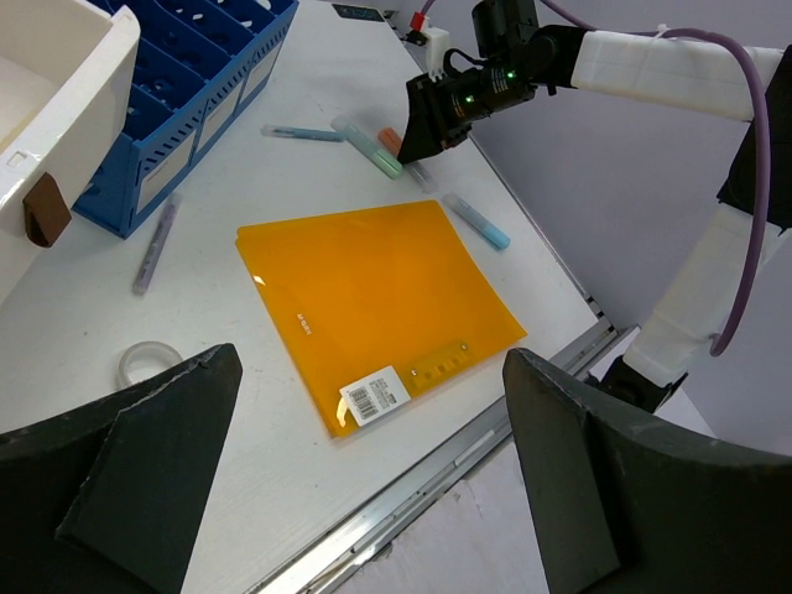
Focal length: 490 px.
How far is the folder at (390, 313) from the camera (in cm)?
59.6
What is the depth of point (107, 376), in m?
0.396
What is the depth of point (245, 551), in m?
0.386
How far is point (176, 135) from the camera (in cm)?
41.6
